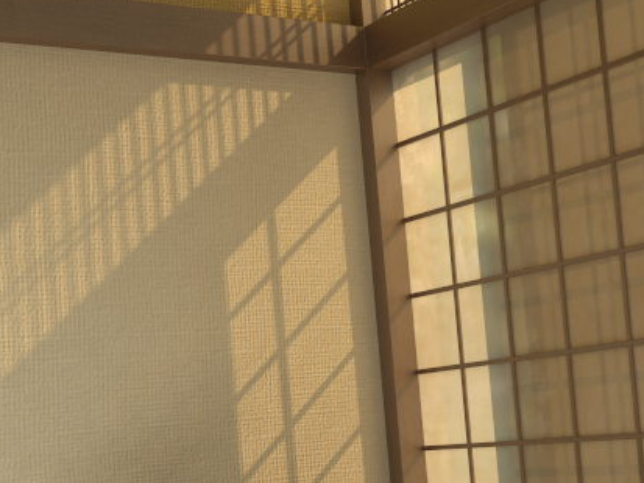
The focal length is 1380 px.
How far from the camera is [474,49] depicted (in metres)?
4.24

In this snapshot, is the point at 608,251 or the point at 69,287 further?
the point at 69,287

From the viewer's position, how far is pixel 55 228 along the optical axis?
4044 mm

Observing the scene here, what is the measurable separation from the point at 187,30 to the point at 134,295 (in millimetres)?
816

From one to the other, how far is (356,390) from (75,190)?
108 cm

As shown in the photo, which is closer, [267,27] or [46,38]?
[46,38]

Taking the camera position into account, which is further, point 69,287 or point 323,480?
point 323,480

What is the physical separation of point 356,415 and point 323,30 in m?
1.24

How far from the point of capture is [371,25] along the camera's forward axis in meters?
4.57

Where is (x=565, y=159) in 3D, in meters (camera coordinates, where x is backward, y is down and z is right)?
(-3.88, -0.23, 0.68)

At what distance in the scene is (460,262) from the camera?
430 centimetres

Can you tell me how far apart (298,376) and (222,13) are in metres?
1.14

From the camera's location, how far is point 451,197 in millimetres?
4342

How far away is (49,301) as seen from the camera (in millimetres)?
4002

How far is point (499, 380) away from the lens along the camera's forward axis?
13.5 feet

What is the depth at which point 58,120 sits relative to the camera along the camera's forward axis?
4.10 metres

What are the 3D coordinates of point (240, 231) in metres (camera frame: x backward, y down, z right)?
(-4.34, -0.03, -0.25)

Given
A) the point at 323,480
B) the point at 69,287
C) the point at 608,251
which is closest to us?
the point at 608,251

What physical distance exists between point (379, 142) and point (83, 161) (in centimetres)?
98

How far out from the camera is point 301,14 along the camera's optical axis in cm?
458

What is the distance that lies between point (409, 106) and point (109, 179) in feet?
3.32

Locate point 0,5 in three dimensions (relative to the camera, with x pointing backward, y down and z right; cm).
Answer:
(-400, -64, -87)

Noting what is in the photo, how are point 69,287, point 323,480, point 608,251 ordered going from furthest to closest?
point 323,480 → point 69,287 → point 608,251
